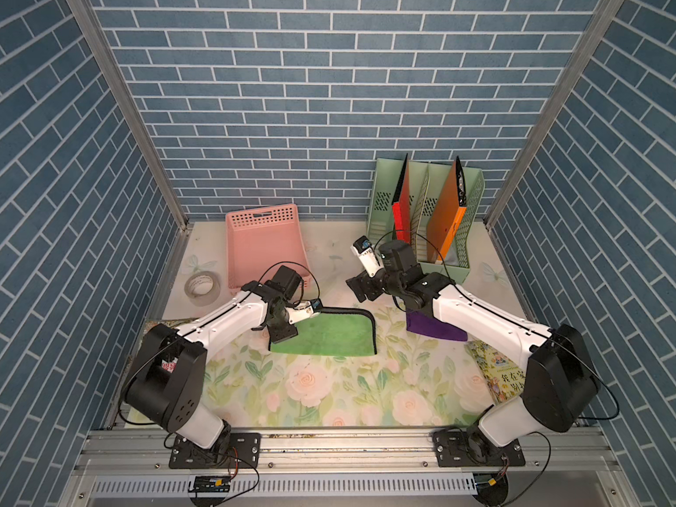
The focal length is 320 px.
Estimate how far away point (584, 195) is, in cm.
83.0
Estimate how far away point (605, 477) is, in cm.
72.9
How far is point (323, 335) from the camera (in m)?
0.924
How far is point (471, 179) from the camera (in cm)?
102.9
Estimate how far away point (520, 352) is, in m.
0.470
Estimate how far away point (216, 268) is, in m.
1.095
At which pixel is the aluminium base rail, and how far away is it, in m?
(353, 467), 0.736 m
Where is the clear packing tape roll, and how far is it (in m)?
(203, 288), 1.028 m
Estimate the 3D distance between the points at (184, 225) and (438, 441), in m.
1.091
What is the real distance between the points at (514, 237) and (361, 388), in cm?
75.3
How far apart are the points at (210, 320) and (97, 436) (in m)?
0.561
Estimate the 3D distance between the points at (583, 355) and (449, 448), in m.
0.433
